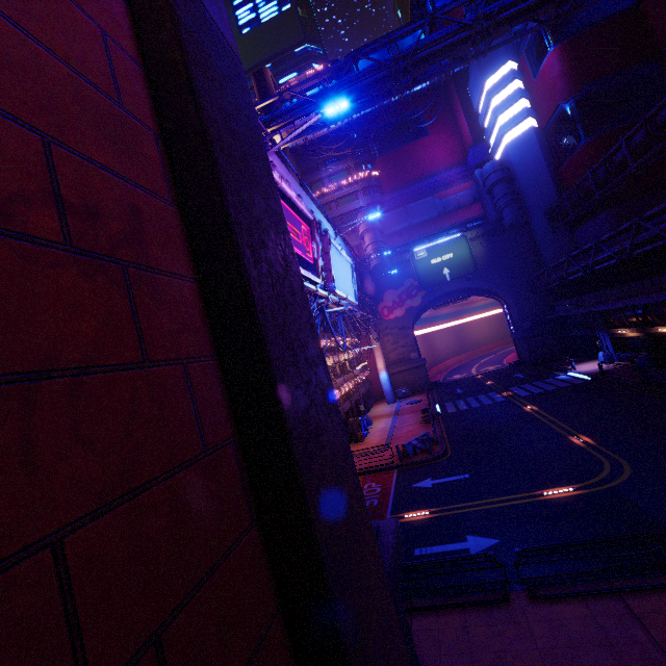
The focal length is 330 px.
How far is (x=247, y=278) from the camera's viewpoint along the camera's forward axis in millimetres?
2076

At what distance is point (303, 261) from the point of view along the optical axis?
12.9 meters

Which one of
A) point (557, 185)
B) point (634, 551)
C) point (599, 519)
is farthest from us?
point (557, 185)

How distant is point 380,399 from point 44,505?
4888 cm

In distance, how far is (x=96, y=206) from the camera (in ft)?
5.01

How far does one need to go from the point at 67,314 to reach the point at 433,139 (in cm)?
6519

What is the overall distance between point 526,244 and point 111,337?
4931 centimetres

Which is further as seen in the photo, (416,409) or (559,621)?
(416,409)

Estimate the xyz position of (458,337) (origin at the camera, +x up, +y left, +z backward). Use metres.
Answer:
(-1.01, -26.95, -71.56)

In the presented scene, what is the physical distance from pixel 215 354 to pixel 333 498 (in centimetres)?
131

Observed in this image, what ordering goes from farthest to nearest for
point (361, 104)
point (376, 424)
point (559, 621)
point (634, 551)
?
point (361, 104)
point (376, 424)
point (634, 551)
point (559, 621)

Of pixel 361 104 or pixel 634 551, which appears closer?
pixel 634 551

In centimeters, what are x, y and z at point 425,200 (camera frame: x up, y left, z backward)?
(1861, -1292, -4672)

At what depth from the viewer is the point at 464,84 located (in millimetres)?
49625

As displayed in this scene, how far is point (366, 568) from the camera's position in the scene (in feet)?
8.52

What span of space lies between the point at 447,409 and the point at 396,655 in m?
31.1

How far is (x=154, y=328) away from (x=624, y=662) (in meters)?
10.4

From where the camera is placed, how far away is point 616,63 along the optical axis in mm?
31859

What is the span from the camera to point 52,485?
1045 mm

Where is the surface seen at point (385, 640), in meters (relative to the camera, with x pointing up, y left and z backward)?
(-2.33, -0.40, -2.53)

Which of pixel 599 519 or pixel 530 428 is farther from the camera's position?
pixel 530 428

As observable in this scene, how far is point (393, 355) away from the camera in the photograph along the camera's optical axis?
4600cm

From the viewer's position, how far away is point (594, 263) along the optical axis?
89.8 ft
